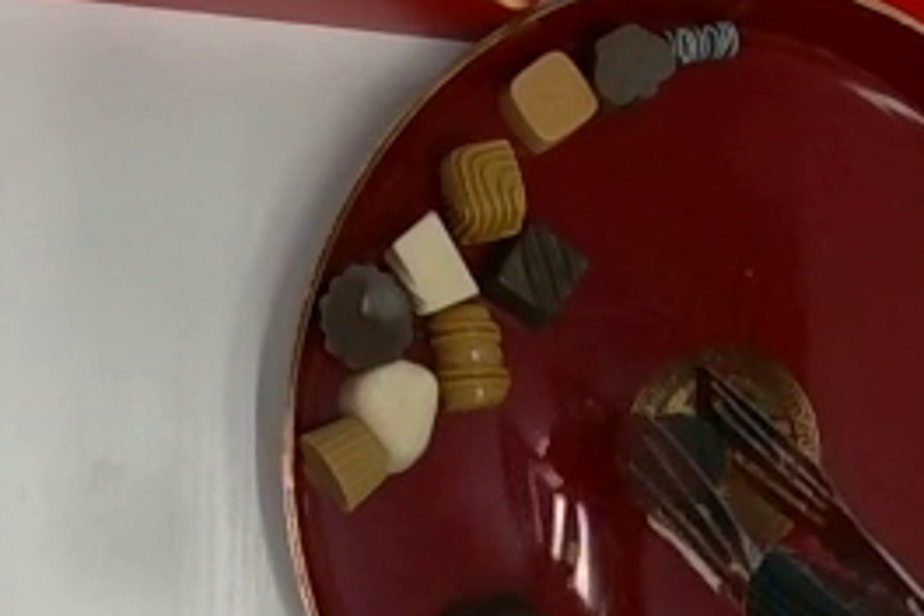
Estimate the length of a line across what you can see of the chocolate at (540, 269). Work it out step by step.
Actual span: about 2.8 cm
Edges: (511, 314), (561, 238)
Span in pixels = sqrt((561 - 511)^2 + (314 - 238)^2) = 91 px
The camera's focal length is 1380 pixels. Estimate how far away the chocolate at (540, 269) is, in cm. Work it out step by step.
Distance from the camera = focal length * actual span / span in pixels = 1380 * 2.8 / 91 = 42.5 cm
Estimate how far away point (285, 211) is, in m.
0.416
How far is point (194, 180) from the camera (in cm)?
41.0
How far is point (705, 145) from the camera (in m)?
0.449
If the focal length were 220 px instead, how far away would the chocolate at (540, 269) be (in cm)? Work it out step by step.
Distance from the camera = focal length * actual span / span in pixels = 220 * 2.8 / 91 = 6.8 cm
